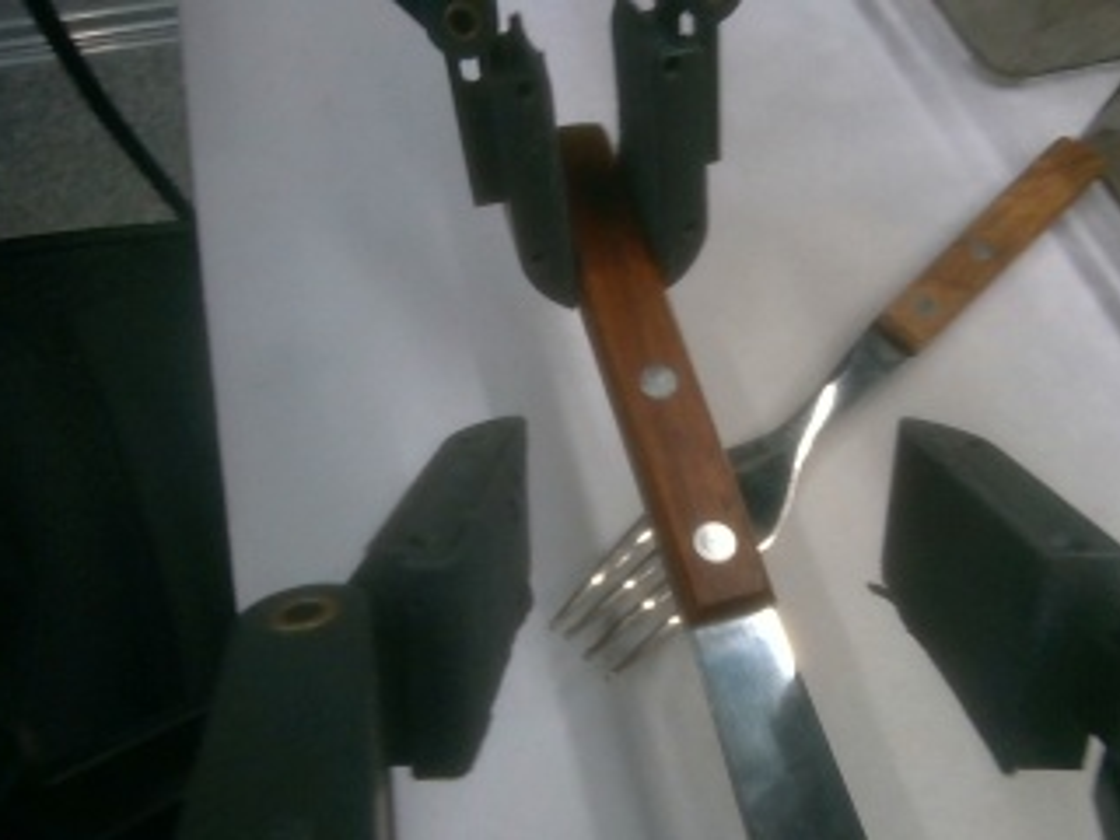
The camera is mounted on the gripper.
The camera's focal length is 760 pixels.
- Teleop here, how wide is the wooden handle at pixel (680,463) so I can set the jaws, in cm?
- Approx. 1.4 cm.
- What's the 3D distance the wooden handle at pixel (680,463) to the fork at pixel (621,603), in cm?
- Approx. 5.5 cm.
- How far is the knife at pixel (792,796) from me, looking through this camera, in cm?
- Approx. 9.0 cm.
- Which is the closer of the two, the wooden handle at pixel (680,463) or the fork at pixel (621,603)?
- The wooden handle.
